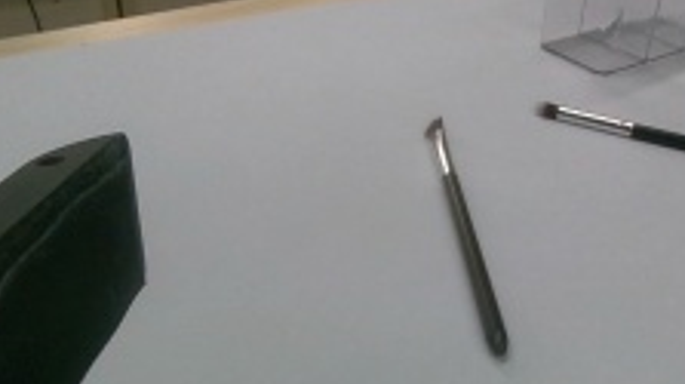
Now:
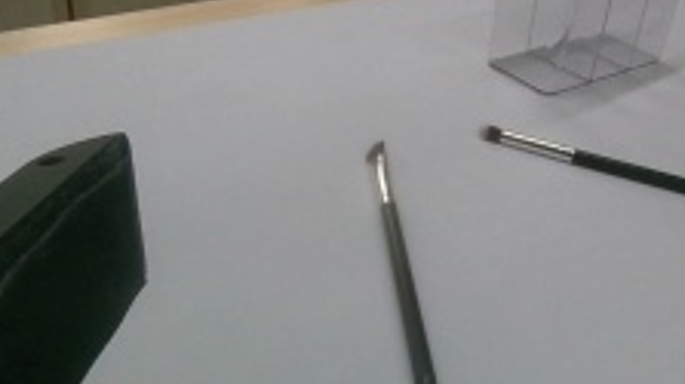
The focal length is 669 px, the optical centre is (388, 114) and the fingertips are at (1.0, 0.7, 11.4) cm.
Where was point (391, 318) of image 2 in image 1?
[456, 280]
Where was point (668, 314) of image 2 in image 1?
out of view
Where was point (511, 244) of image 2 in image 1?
[574, 212]
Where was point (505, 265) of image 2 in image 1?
[569, 232]
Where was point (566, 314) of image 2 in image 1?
[634, 278]
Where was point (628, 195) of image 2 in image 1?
out of view
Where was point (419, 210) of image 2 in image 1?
[480, 181]
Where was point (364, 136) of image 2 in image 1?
[420, 114]
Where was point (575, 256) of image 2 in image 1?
[640, 224]
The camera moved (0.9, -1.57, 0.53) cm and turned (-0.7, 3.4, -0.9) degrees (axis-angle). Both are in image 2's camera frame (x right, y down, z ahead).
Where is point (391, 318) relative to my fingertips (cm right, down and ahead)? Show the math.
In image 1: (456, 280)
Lens distortion: small
Without the rotation = (456, 280) rotated by (0.7, -3.4, 0.9) degrees = (413, 271)
Shift in y = 271 − 318 = -47 px
Pixels from centre = 271 − 114 = 157 px
Depth = (focal length × move down − pixels from centre × move ahead) ÷ shift = (669 × (-1.57) − 157 × 0.53) ÷ (-47) = (-1050.33 − 83.21) ÷ (-47) = -1133.54 ÷ (-47) = 24.1 cm
Right of the camera = (x − centre x) × depth ÷ focal length = (391 − 388) × 24.1 ÷ 669 = 0.1 cm
Down from the camera = (y − centre y) × depth ÷ focal length = (318 − 114) × 24.1 ÷ 669 = 7.3 cm
From the fingertips = (right, down, depth) − fingertips = (0.1, 7.3, 24.1) − (1.0, 0.7, 11.4) = (-0.9, 6.6, 12.7) cm
Would the fingertips close on that exact spot? no
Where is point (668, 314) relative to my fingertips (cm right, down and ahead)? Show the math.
In image 1: out of view, so can't triangulate
Depth by eye ≈ 26.1 cm
Right of the camera = (x − centre x) × depth ÷ focal length = (668 − 388) × 26.1 ÷ 669 = 10.9 cm
Down from the camera = (y − centre y) × depth ÷ focal length = (314 − 114) × 26.1 ÷ 669 = 7.8 cm
From the fingertips = (right, down, depth) − fingertips = (10.9, 7.8, 26.1) − (1.0, 0.7, 11.4) = (9.9, 7.1, 14.7) cm
Would the fingertips close on that exact spot? no
